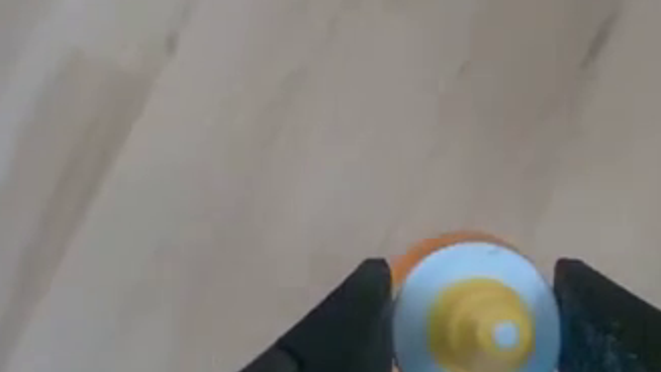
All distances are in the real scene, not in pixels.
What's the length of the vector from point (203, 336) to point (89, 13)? Around 11.7 cm.
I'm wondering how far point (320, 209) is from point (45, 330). ~9.2 cm
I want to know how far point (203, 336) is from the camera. That's 21.0 cm.
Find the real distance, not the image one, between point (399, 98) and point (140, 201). Estimated: 9.1 cm.
